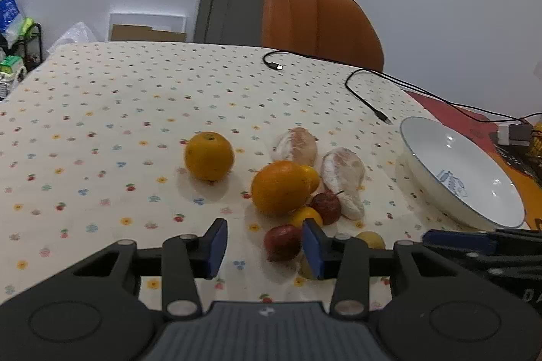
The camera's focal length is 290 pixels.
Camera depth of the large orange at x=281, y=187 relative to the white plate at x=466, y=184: closer.
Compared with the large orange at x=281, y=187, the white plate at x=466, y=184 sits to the right in the photo.
